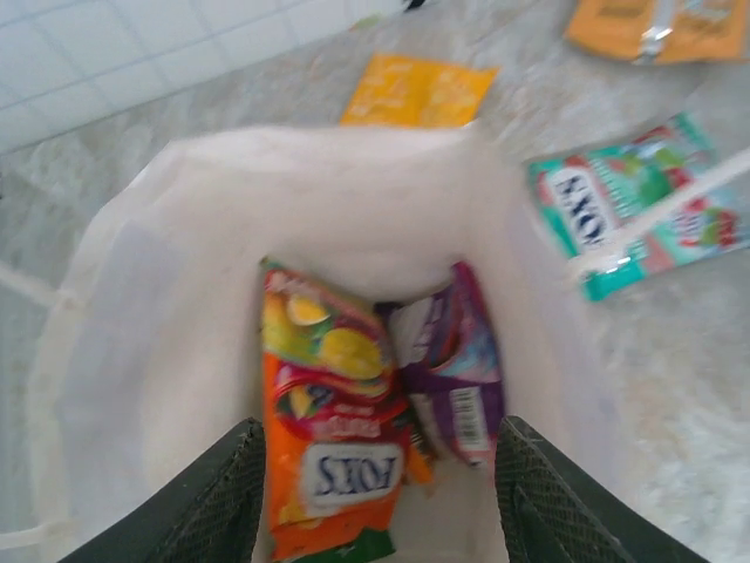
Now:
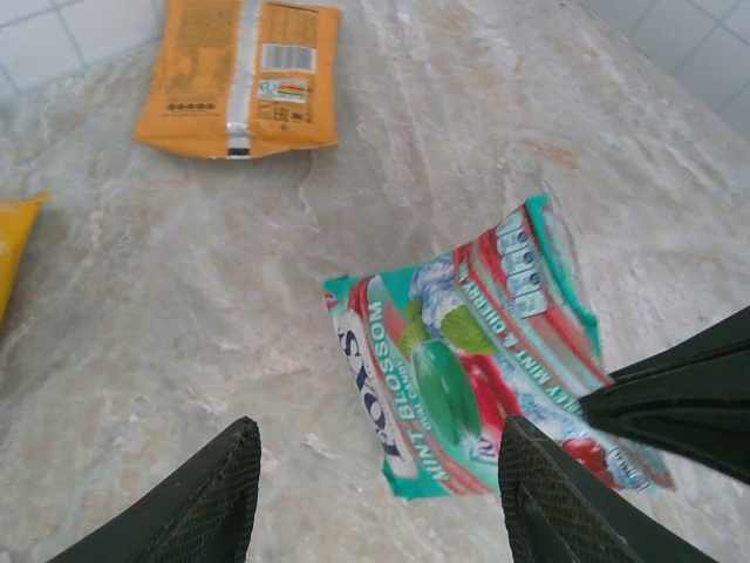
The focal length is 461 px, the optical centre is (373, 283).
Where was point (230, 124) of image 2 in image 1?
[652, 31]
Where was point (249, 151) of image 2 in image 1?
[657, 57]
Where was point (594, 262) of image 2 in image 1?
out of view
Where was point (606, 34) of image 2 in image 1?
out of view
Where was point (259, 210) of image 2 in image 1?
[652, 108]
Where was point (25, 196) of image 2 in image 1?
[471, 68]
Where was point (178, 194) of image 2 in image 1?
[586, 84]
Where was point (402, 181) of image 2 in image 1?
out of view
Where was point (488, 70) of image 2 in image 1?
out of view
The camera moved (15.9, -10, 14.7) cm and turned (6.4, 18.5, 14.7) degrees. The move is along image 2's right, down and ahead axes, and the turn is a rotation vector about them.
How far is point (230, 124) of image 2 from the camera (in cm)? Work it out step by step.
Match in image 1: (652, 31)
Lens distortion: small
Corrected for the turn = (652, 31) rotated by (-6.4, -18.5, -14.7) degrees = (416, 81)
Parallax in x = 416 - 230 = 186 px
Pixels from centre = 416 - 373 = 43 px
Depth = (focal length * move right - pixels from centre * move ahead) / parallax = (461 * 15.9 - 43 * 14.7) / 186 = (7329.9 - 632.1) / 186 = 6697.8 / 186 = 36.0 cm
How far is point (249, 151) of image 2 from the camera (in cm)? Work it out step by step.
Match in image 1: (657, 57)
Lens distortion: small
Corrected for the turn = (657, 57) rotated by (-6.4, -18.5, -14.7) degrees = (426, 101)
Parallax in x = 426 - 249 = 177 px
Pixels from centre = 426 - 373 = 53 px
Depth = (focal length * move right - pixels from centre * move ahead) / parallax = (461 * 15.9 - 53 * 14.7) / 177 = (7329.9 - 779.1) / 177 = 6550.8 / 177 = 37.0 cm
